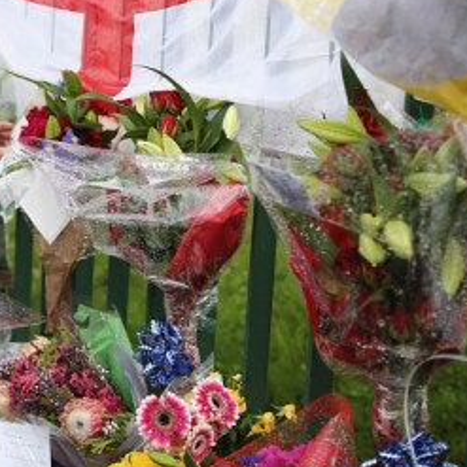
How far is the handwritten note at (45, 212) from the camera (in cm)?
287.9
